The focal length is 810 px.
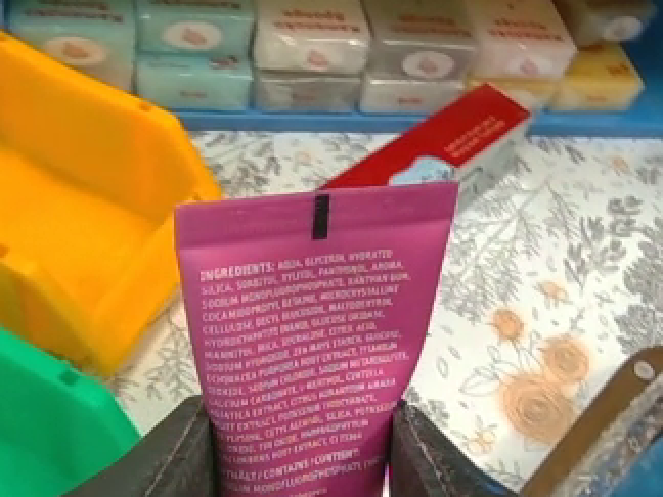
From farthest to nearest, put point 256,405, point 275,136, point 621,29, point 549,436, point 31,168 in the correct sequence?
point 621,29 → point 275,136 → point 31,168 → point 549,436 → point 256,405

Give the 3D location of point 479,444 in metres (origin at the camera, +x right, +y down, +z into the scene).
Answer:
(0.078, 0.104, 0.419)

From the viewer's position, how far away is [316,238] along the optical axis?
121mm

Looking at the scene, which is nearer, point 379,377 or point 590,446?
point 379,377

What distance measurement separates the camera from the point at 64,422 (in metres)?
0.324

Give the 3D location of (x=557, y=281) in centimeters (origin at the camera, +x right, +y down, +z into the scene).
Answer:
(14.1, 2.1, 50.6)

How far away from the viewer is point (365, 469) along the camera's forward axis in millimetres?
136

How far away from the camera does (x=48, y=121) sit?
1.454 feet

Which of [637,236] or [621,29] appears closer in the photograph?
[637,236]

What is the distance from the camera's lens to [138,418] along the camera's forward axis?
1.274 ft

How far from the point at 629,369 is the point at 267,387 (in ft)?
1.189

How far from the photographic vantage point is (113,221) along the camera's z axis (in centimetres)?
45.8

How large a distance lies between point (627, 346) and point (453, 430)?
13.5cm

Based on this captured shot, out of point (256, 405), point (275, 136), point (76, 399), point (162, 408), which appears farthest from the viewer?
point (275, 136)

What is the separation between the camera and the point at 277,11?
50.4 cm

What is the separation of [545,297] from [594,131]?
0.548 ft

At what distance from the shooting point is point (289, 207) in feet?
0.388

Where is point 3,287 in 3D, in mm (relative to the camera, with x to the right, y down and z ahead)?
(-148, 18, 357)

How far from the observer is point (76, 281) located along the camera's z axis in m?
0.429

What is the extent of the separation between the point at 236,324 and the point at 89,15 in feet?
1.292

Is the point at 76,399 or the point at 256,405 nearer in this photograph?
the point at 256,405

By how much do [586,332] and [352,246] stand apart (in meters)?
0.393

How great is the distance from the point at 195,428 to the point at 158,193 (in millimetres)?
335
